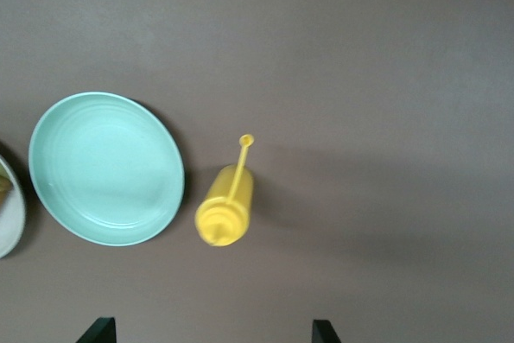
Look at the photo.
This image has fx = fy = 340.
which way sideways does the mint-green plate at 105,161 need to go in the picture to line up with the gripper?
right
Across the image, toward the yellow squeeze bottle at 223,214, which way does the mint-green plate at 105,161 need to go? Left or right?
right
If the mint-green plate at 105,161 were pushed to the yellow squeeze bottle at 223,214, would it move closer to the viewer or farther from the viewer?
closer
